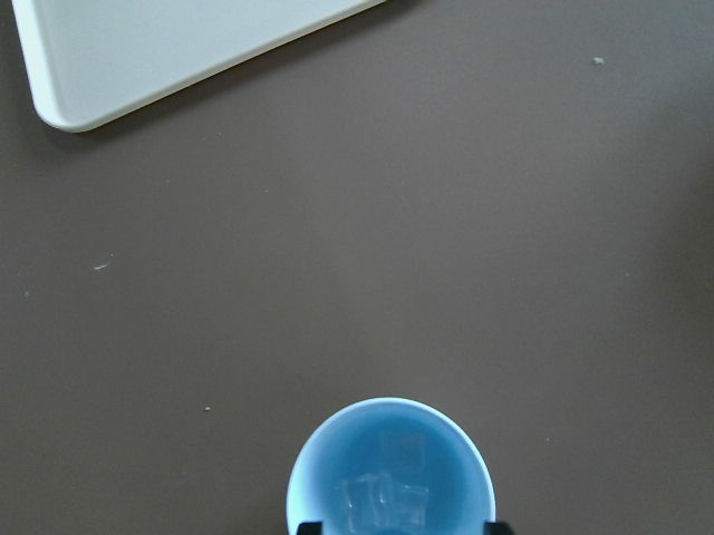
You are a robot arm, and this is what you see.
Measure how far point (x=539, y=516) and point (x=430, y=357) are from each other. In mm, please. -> 94 mm.
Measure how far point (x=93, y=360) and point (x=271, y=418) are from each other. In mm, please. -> 118 mm.
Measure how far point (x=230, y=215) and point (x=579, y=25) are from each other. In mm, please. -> 250 mm.
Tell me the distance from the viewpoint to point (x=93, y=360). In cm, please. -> 31.1 cm.
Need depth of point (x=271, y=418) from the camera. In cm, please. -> 28.6 cm.
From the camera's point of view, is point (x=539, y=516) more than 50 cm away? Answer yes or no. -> No.
